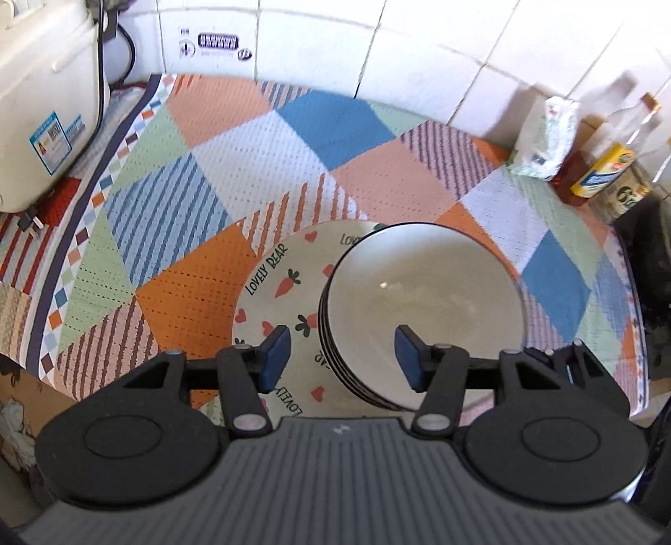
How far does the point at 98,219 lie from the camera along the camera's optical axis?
10.68 inches

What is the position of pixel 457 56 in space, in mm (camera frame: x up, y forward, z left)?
(270, 335, -157)

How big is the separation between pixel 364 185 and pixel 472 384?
29.5 centimetres

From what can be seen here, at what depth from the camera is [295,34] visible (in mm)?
332

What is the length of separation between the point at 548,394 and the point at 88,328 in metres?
0.342

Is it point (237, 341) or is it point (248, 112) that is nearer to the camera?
point (237, 341)

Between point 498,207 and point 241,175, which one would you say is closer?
point 241,175

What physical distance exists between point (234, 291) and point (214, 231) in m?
0.067

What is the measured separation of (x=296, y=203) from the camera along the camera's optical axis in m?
0.328

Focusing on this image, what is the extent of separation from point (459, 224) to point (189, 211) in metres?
0.308

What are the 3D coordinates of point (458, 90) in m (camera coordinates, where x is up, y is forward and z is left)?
(0.243, 0.384, -0.172)

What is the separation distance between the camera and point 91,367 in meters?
0.213

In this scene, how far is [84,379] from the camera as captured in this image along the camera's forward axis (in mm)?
206

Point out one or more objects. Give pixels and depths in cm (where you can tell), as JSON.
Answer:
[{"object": "white appliance", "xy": [42, 105]}, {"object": "white bag", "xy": [541, 143], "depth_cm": 37.2}, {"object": "patchwork cloth", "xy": [201, 201], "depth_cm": 30.6}]

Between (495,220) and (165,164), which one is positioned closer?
(165,164)

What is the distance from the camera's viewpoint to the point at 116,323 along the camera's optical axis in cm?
23.7

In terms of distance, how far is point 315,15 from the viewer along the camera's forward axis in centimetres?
30.5

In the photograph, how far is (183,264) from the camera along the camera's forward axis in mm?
276
